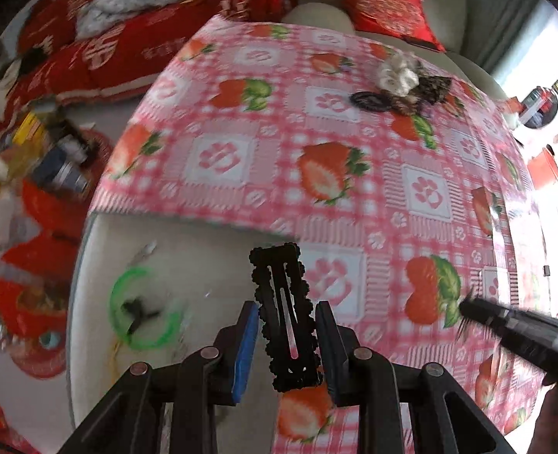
Q1. Which of these two is further from the camera: pixel (x=102, y=320), pixel (x=201, y=49)?
a: pixel (x=102, y=320)
b: pixel (x=201, y=49)
A1. b

Q2. Of the two, pixel (x=133, y=124) and pixel (x=305, y=106), which one is farther back?
a: pixel (x=133, y=124)
b: pixel (x=305, y=106)
A2. b

Q3. Say the depth of pixel (x=465, y=249).
a: 23 centimeters
b: 70 centimeters
c: 14 centimeters
d: 41 centimeters
A3. a

